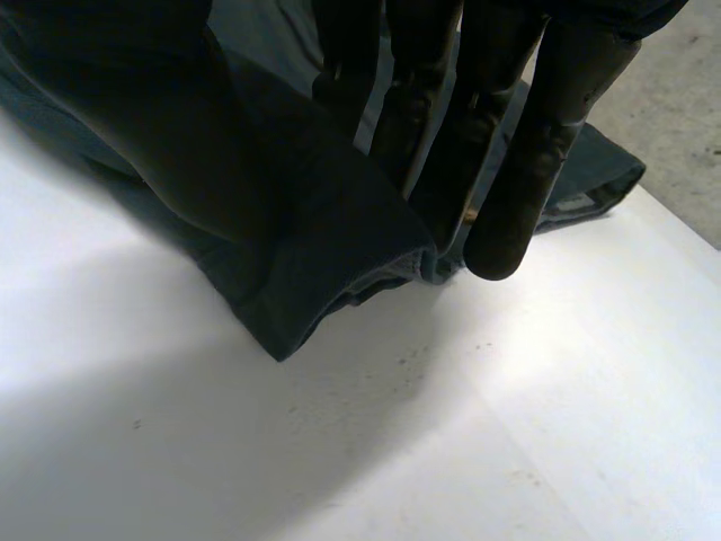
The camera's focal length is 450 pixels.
the spot at <420, 387> vs the spot at <213, 510> nearer: The spot at <213, 510>.
closer to camera (the spot at <254, 401> vs the spot at <481, 371>): The spot at <254, 401>.
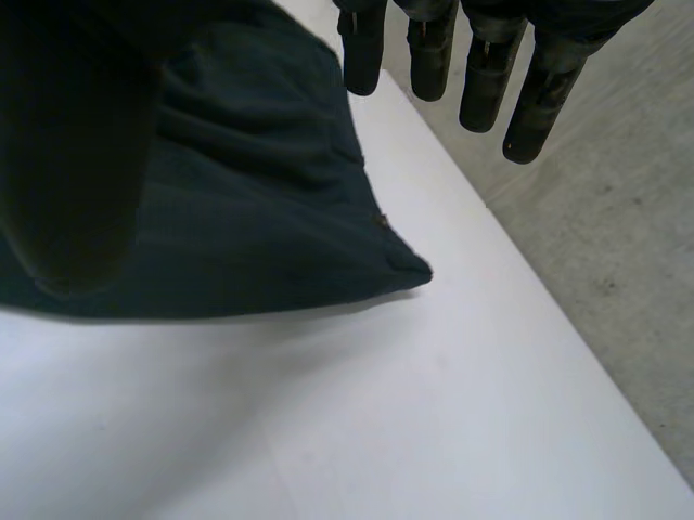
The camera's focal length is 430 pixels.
the spot at <692, 239> vs the spot at <593, 300> nearer: The spot at <692, 239>.
closer to camera (the spot at <248, 485> vs the spot at <587, 317>): The spot at <248, 485>.
